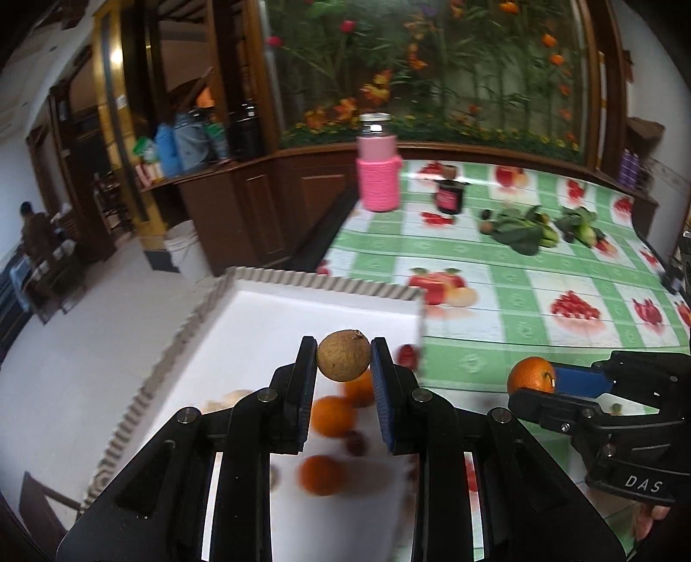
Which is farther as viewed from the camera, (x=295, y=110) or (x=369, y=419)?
(x=295, y=110)

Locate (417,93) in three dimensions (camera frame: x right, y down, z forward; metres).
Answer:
(0.364, -0.915, 1.015)

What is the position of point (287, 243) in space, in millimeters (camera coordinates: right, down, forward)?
(-340, -247, 1625)

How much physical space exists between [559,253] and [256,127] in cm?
139.1

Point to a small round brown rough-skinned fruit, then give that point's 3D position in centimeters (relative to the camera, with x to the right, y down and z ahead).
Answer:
(344, 355), at (0.1, 3.0, 10.9)

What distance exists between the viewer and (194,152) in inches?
46.14

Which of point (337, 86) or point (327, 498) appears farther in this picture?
point (337, 86)

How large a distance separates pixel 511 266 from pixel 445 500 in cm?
37.7

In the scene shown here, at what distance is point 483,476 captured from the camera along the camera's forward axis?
0.172 feet

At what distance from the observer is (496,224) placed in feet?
1.294

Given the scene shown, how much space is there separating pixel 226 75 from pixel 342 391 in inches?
63.73

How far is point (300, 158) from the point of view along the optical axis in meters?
1.266

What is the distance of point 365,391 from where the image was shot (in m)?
0.192

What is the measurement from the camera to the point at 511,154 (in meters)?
1.001

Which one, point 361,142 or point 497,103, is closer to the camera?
point 361,142

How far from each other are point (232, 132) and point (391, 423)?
1524mm

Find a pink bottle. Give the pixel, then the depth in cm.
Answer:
[379,172], 44.6 cm

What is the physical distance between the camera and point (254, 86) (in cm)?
104.5

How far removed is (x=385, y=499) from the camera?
13.8 cm
